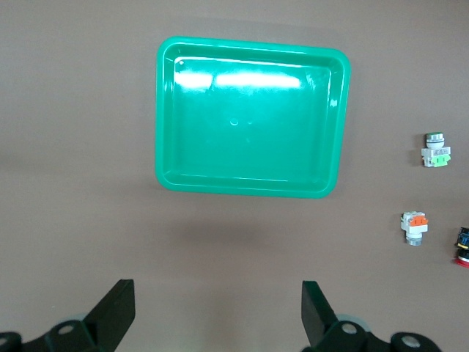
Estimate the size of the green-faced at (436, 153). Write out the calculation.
True size ≈ 6.3 cm
Opposite edges: (436, 133), (436, 166)
Apparent size = 166 - 133 = 33 px
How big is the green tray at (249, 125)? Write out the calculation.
True size ≈ 32.9 cm
Opposite edges: (156, 112), (344, 124)
Apparent size = √((344 - 156)² + (124 - 112)²) = 188 px
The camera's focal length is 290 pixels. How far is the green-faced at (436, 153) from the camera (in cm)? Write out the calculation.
Depth = focal length × true size / apparent size = 290 × 6.3 / 33 = 55.4 cm
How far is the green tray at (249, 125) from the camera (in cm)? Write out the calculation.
Depth = focal length × true size / apparent size = 290 × 32.9 / 188 = 50.8 cm
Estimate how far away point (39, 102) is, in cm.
50.2
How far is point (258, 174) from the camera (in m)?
0.542
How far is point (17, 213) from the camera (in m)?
0.540
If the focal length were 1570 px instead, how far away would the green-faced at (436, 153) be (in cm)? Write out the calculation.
Depth = focal length × true size / apparent size = 1570 × 6.3 / 33 = 299.7 cm
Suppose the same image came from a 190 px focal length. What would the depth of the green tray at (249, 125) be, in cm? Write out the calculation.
Depth = focal length × true size / apparent size = 190 × 32.9 / 188 = 33.2 cm
